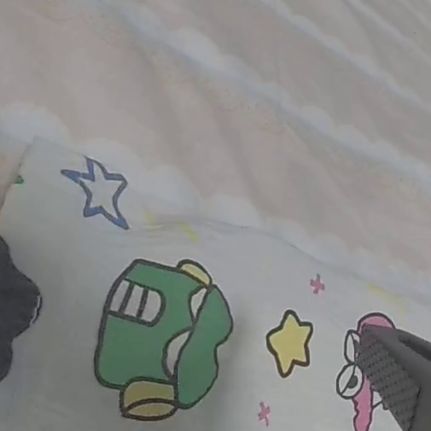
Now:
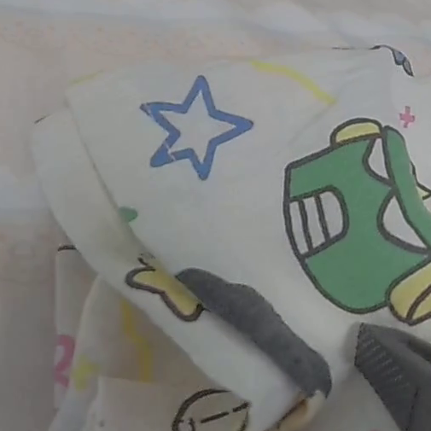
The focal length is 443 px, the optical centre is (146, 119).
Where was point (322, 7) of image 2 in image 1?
[274, 212]
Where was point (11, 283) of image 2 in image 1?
out of view
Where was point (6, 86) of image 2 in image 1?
out of view
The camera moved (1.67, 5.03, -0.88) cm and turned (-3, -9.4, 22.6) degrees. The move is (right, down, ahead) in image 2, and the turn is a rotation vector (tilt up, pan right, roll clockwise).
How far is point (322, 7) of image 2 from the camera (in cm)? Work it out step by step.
In image 1: (274, 212)
Lens distortion: too large to triangulate
Depth by eye ≈ 18.5 cm
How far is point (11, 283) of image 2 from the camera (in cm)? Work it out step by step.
In image 1: out of view, so can't triangulate
Depth by eye ≈ 10.5 cm
